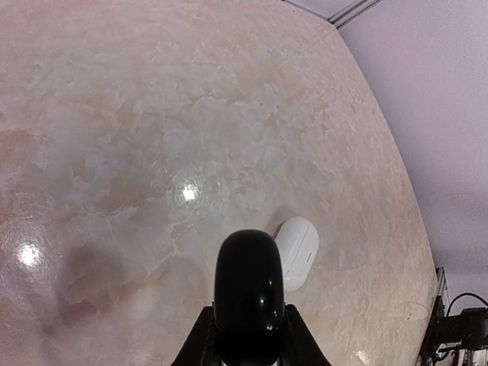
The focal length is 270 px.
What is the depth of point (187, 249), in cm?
17.1
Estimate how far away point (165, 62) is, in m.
0.20
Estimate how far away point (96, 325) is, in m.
0.12
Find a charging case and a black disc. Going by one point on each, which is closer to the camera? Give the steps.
Charging case: at (297, 252), depth ≈ 20.0 cm
Black disc: at (249, 293), depth ≈ 6.8 cm
Depths: 6.8 < 20.0
Closer to the camera: black disc
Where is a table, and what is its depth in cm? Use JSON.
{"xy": [115, 114], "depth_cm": 16.5}
